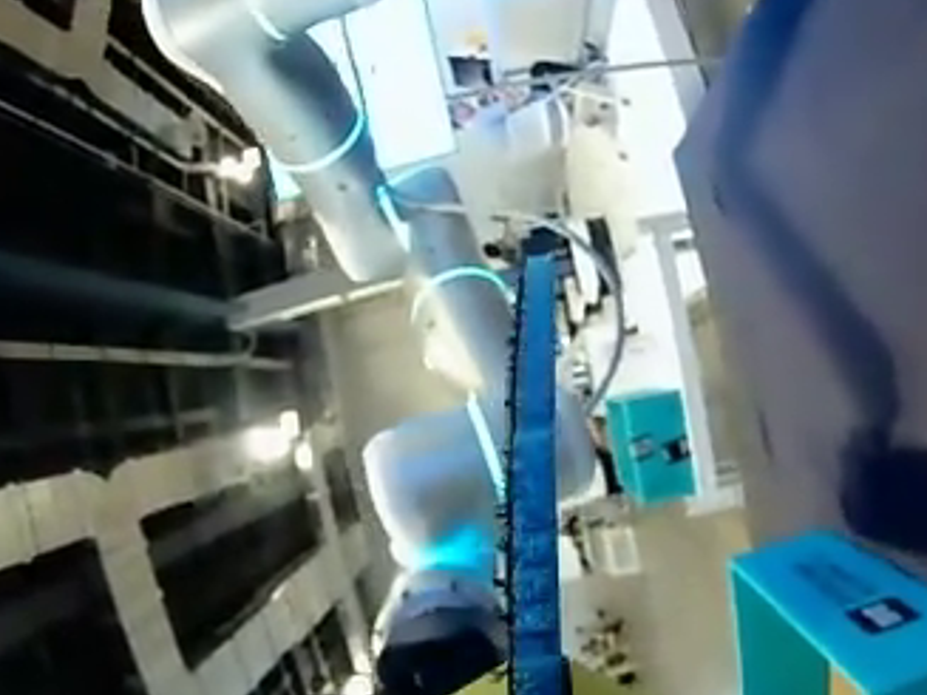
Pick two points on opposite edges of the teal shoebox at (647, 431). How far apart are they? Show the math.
Real span: about 29.6 cm
Opposite edges: (641, 392), (659, 501)
Span in pixels = sqrt((659 - 641)^2 + (501 - 392)^2) = 110 px
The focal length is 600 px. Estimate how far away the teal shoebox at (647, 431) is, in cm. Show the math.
Depth = focal length * real span / span in pixels = 600 * 29.6 / 110 = 161.5 cm
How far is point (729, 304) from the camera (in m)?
0.906
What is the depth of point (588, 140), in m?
4.344
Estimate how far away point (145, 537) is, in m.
4.611
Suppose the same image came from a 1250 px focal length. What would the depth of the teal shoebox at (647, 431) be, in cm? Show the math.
Depth = focal length * real span / span in pixels = 1250 * 29.6 / 110 = 336.4 cm
